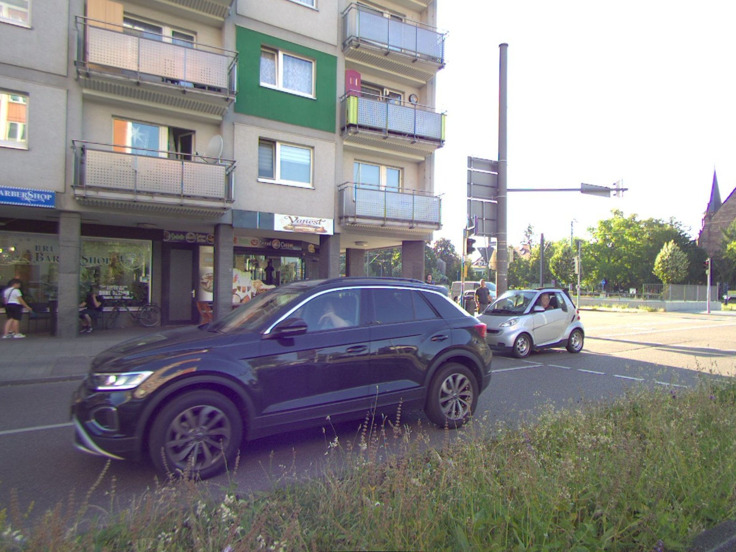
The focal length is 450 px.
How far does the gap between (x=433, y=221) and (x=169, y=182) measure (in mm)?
8577

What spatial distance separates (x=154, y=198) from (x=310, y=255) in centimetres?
792

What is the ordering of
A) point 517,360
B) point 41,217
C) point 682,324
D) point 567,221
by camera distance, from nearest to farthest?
point 517,360, point 41,217, point 682,324, point 567,221

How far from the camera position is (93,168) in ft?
36.4

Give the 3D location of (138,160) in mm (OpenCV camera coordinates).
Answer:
(-5722, -2765, 11438)

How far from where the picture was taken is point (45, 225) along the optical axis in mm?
13446

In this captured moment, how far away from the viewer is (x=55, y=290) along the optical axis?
11435 millimetres

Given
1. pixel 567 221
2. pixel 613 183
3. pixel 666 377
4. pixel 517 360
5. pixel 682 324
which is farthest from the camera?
pixel 567 221

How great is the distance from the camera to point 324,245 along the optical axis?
50.1 feet

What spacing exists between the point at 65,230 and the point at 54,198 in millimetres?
765

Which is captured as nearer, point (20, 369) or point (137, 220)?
point (20, 369)

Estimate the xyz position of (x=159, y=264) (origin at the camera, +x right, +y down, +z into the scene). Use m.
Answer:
(-6.88, -0.37, 15.11)

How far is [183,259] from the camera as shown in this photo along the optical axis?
1549 cm

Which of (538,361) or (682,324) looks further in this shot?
(682,324)

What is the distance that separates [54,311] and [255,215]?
5657mm

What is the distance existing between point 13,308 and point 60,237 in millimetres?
2095

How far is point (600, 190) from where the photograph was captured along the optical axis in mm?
22330

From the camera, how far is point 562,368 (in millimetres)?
8234

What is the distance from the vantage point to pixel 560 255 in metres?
64.2

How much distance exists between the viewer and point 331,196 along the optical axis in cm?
1505

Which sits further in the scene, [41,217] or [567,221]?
[567,221]

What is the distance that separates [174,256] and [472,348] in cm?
1288

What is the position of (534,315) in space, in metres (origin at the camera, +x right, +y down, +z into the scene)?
(3.82, 0.88, 10.32)
